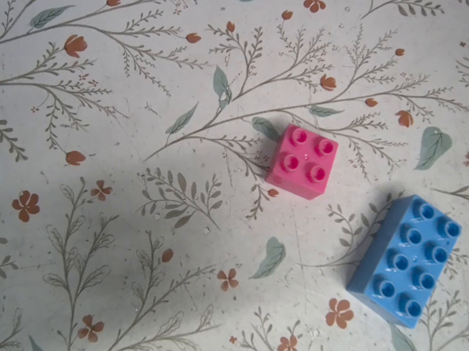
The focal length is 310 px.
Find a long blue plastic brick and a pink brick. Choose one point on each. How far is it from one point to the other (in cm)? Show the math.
Long blue plastic brick: at (402, 264), depth ≈ 16.9 cm
Pink brick: at (304, 154), depth ≈ 18.0 cm
Offset in the image plane ≈ 7.7 cm
Depth offset = 18.0 - 16.9 = 1.1 cm
Straight-line distance = √(offset in the image plane² + depth offset²) = √(7.7² + 1.1²) = 7.8 cm
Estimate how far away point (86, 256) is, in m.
0.184
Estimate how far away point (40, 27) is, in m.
0.212
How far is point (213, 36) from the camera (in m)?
0.215
